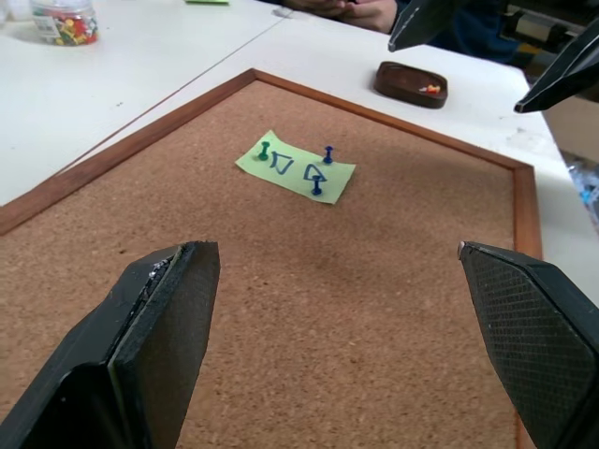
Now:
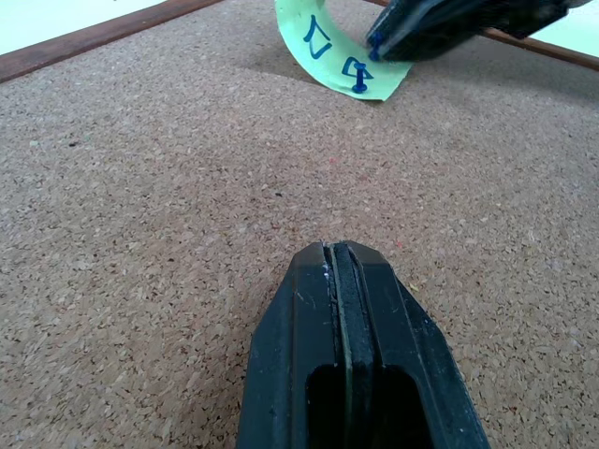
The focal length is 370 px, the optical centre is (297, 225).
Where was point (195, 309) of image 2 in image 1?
[221, 366]
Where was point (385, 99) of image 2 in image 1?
[334, 203]
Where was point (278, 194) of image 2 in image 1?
[265, 283]
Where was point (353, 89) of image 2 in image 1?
[312, 192]
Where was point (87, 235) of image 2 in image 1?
hidden
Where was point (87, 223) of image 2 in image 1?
hidden
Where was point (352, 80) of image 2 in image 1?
[311, 184]
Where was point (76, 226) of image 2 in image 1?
hidden
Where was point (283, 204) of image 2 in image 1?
[269, 290]
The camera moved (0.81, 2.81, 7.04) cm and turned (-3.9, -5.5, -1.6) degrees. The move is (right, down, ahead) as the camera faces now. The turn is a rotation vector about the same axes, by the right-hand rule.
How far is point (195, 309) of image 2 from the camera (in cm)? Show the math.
Same point in image 1: (221, 366)
Lens distortion: small
Corrected for the turn = (221, 366) rotated by (3.9, 5.5, 1.6) degrees = (255, 334)
Disparity in x = 255 - 195 = 60 px
Pixels from centre = 255 - 297 = -42 px
Depth = (focal length * move right - pixels from centre * move ahead) / disparity = (370 * 0.81 - (-42) * 7.04) / 60 = (299.7 - (-295.68)) / 60 = 595.38 / 60 = 9.9 cm
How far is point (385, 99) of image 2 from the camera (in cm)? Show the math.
Same point in image 1: (334, 203)
Lens distortion: small
Corrected for the turn = (334, 203) rotated by (3.9, 5.5, 1.6) degrees = (372, 179)
Disparity in y = 179 - 99 = 80 px
Pixels from centre = 179 - 225 = -46 px
Depth = (focal length * move down - pixels from centre * move ahead) / disparity = (370 * 2.81 - (-46) * 7.04) / 80 = (1039.7 - (-323.84)) / 80 = 1363.54 / 80 = 17.0 cm
